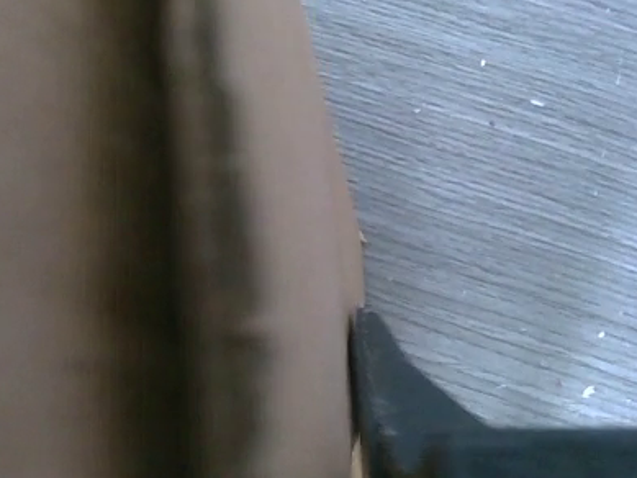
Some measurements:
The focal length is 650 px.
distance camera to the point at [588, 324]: 19.1 cm
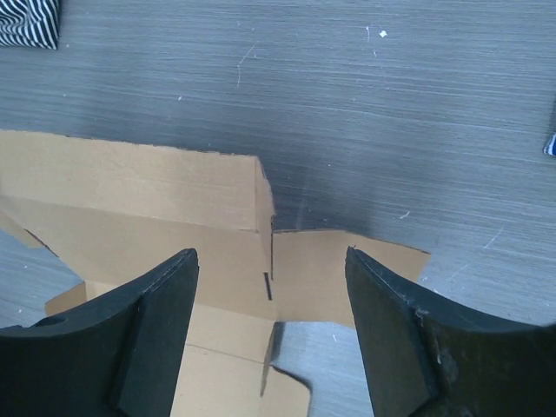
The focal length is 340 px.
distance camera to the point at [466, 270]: 36.5 cm
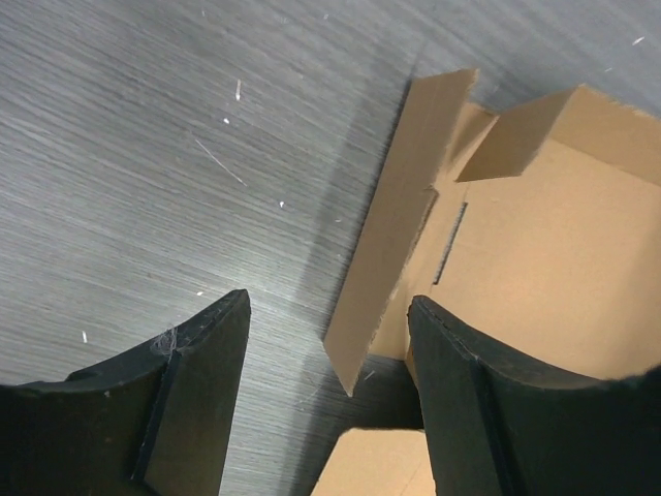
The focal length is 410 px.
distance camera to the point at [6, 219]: 20.9 cm
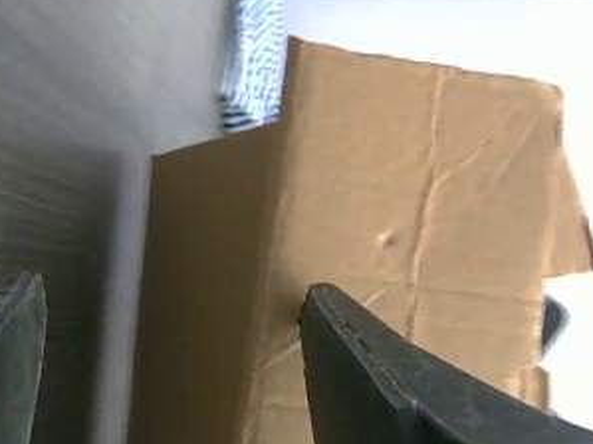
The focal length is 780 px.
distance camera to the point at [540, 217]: 18.1 cm
